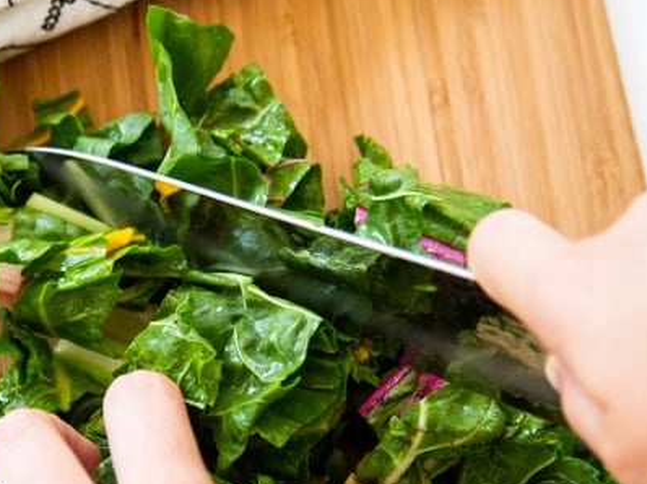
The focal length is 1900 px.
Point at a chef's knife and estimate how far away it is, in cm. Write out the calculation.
Location: (321, 270)
Endpoints: (28, 148), (555, 392)
Size in pixels = √((555 - 28)² + (392 - 148)²) = 581 px
Actual size ≈ 17.1 cm
Depth = focal length · actual size / size in pixels = 1900 · 17.1 / 581 = 55.9 cm
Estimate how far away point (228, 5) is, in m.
0.645
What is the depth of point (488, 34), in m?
0.642
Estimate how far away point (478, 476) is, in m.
0.568
